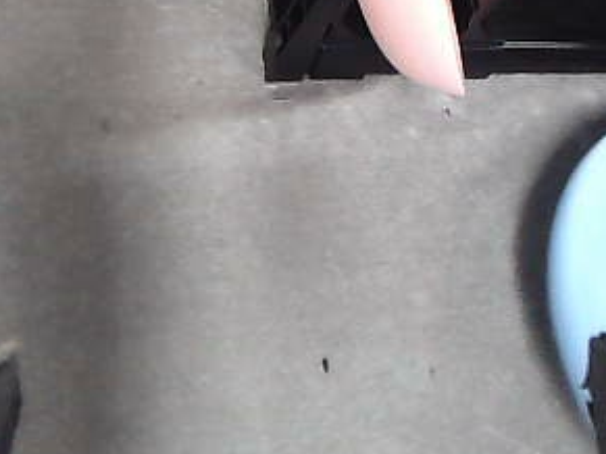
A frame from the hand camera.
Taking the surface at column 94, row 392 as the reference, the surface at column 405, row 130 is farther away by 0.06 metres.
Between the surface at column 207, row 196 and the surface at column 594, row 386, the one lying at greater depth is the surface at column 207, row 196.
A straight line from the surface at column 123, row 63 to the surface at column 342, row 78 would be 0.09 metres long.
The depth of the surface at column 123, row 63 is 0.37 metres.
